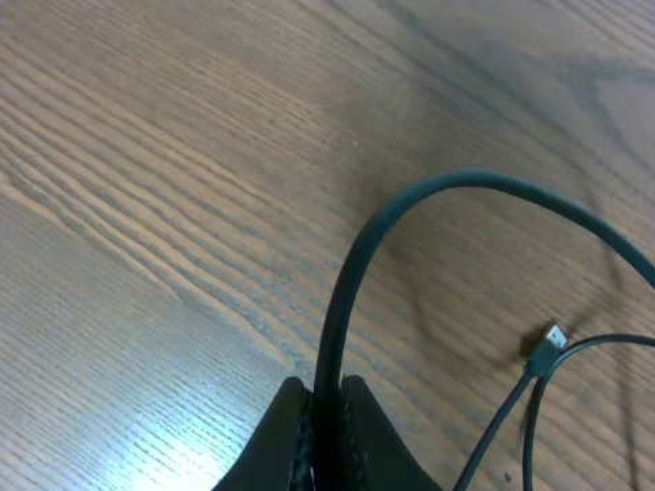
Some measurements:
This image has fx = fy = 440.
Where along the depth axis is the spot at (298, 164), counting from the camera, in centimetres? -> 26.9 cm
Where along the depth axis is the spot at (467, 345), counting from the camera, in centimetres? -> 25.8 cm
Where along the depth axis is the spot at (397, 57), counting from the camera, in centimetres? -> 28.4 cm
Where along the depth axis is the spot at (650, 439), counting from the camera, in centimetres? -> 25.6 cm
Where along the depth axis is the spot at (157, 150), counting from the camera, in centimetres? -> 26.6 cm
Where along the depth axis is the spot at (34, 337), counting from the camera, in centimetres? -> 24.6 cm
